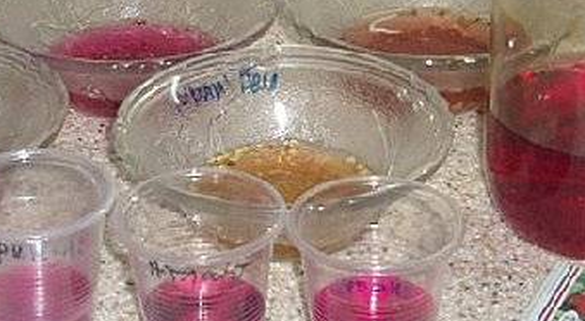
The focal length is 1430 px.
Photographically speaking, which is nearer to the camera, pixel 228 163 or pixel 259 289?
pixel 259 289

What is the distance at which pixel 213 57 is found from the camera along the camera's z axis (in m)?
1.06

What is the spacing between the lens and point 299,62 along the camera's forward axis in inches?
42.2

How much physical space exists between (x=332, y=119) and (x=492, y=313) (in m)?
0.23

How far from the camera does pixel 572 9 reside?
3.04 feet

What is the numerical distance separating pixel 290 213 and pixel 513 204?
7.2 inches

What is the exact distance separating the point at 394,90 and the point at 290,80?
8cm

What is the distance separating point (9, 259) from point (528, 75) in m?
0.37

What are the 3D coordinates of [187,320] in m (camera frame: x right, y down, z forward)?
(-0.06, 0.09, 0.82)

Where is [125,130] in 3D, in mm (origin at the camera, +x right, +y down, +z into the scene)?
(-115, -21, 984)

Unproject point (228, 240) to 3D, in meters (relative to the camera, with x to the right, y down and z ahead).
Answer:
(-0.04, 0.05, 0.88)

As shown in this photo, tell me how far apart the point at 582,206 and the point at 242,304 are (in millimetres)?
237

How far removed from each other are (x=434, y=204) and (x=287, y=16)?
33 centimetres

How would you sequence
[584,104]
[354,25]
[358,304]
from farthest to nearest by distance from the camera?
[354,25], [584,104], [358,304]

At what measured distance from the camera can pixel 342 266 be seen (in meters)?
0.80

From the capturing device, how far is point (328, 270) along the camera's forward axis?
2.66ft

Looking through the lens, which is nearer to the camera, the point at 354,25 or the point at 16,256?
the point at 16,256

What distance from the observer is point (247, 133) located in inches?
41.9

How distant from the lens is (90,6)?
122cm

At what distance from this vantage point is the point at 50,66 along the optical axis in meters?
1.06

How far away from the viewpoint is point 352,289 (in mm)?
814

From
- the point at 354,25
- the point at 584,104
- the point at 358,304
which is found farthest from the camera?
the point at 354,25

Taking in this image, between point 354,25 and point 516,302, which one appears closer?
point 516,302
